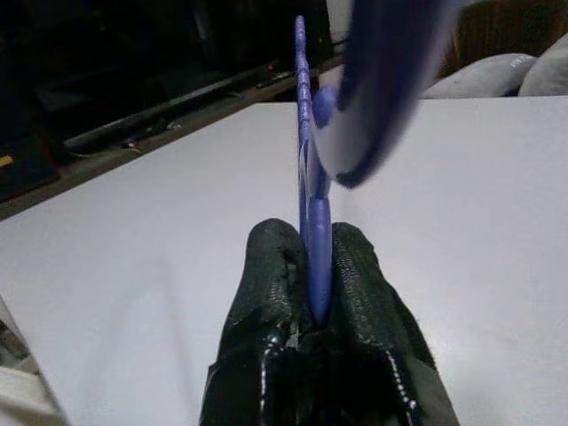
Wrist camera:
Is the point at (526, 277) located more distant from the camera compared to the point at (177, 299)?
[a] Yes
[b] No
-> b
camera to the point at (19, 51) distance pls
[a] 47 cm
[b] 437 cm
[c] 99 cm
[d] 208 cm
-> c
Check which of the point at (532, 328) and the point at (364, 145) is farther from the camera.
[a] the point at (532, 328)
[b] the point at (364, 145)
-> a
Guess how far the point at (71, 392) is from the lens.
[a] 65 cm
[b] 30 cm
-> b
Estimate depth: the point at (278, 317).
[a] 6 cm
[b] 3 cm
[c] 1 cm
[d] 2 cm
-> a
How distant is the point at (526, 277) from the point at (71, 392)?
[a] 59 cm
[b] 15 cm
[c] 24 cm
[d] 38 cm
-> d
